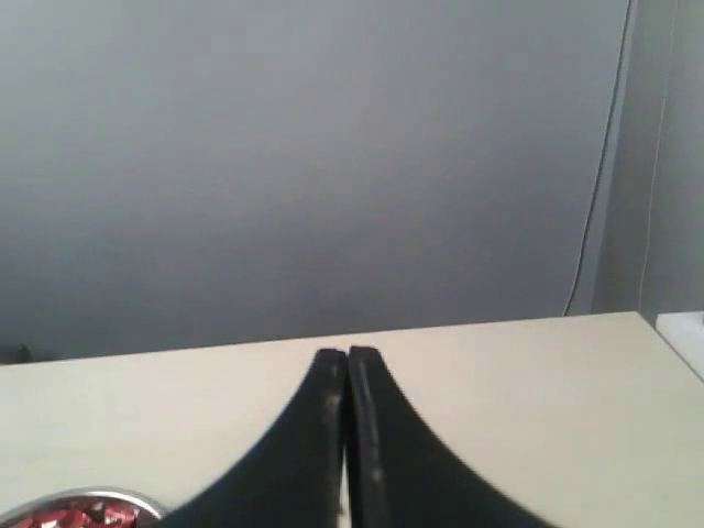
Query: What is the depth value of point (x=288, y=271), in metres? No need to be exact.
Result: Approximately 1.01 m.
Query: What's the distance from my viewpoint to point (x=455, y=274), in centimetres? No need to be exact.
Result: I'd estimate 104 cm.
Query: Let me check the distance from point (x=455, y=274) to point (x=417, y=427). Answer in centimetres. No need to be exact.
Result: Close to 97 cm.
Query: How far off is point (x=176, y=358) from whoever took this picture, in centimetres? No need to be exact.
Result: Roughly 71 cm.
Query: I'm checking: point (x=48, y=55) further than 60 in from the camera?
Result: nope
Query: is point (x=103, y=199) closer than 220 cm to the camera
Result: yep
